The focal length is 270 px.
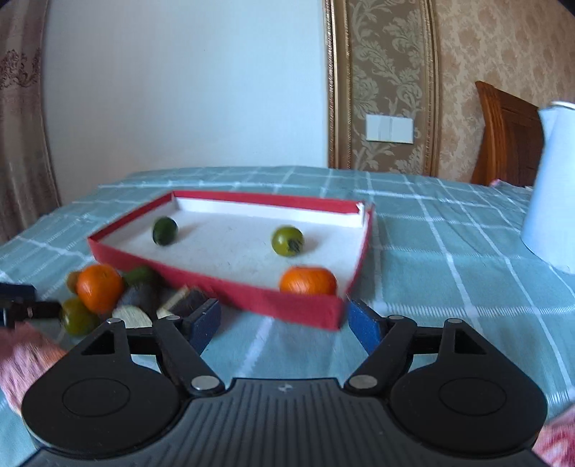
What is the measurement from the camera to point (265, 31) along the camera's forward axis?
0.720m

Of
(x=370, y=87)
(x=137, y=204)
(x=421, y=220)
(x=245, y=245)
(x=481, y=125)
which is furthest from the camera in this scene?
(x=481, y=125)

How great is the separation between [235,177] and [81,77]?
925mm

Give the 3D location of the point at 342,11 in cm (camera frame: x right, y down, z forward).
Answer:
(18.2, -72.5, 61.0)

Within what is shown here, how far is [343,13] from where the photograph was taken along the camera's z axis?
0.613 meters

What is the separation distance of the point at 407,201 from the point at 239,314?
0.365 metres

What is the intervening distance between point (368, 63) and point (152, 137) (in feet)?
2.654

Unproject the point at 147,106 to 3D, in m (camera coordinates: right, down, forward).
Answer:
(-0.516, -0.497, 0.821)

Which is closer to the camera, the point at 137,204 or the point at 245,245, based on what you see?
the point at 245,245

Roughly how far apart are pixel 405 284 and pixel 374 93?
74.4 cm

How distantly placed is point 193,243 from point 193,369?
11.00 inches

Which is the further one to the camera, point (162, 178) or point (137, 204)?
point (162, 178)

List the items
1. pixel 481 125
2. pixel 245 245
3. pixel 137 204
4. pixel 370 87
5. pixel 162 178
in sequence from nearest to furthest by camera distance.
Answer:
pixel 245 245 < pixel 137 204 < pixel 162 178 < pixel 370 87 < pixel 481 125

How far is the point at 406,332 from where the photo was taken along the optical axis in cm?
7.8

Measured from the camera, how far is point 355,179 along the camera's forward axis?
1.843 ft

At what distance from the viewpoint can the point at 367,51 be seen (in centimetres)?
68.1

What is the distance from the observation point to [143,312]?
6.92 inches

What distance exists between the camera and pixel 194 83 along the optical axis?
79.8 cm

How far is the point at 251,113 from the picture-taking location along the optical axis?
0.856m

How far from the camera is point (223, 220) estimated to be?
0.380 metres

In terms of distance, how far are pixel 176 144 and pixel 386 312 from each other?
93.8 centimetres

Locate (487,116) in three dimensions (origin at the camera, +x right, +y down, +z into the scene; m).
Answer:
(0.777, -0.474, 0.733)

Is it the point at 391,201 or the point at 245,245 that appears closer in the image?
the point at 245,245
